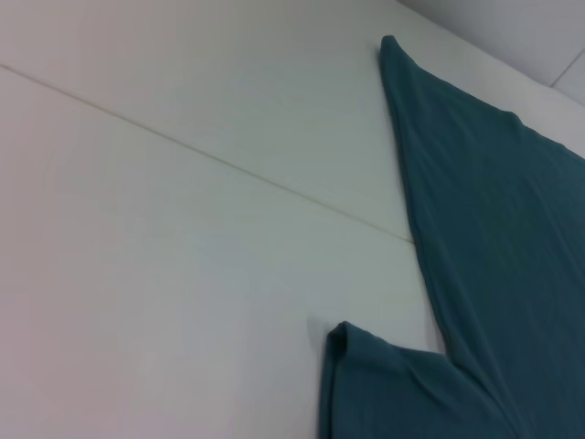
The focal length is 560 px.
(1) The point at (427, 167) or the point at (458, 390), farther from camera? Reply in plain English.
Solution: Looking at the point at (427, 167) and the point at (458, 390), the one further back is the point at (427, 167).
(2) What depth does the camera see the point at (365, 279) at? Reply in plain English.
Solution: In camera coordinates, the point at (365, 279) has a depth of 302 millimeters.
(3) Compute the depth of the point at (336, 328) in camera coordinates. Reply in plain English.
Solution: From the lens, the point at (336, 328) is about 262 millimeters away.
(4) Need to know the nearer one: the point at (374, 129) or the point at (305, 334). Reply in plain English.
Solution: Checking the point at (374, 129) against the point at (305, 334), the one with less depth is the point at (305, 334).
(5) Distance from the point at (365, 279) to the point at (427, 167)? Reply in plain English.
Solution: The distance from the point at (427, 167) to the point at (365, 279) is 171 millimeters.
